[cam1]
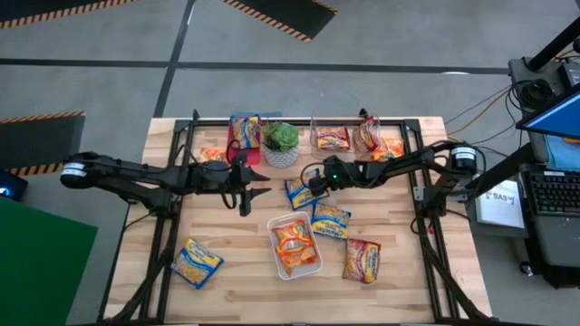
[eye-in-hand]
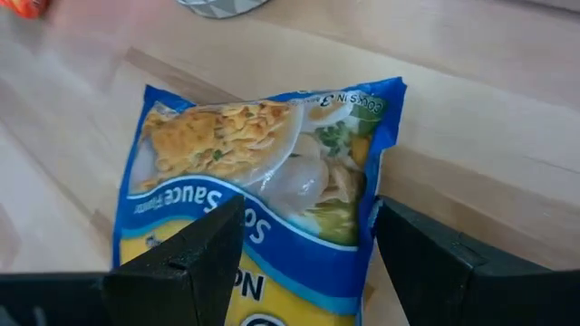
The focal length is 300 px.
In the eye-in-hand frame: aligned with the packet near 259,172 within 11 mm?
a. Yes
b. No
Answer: b
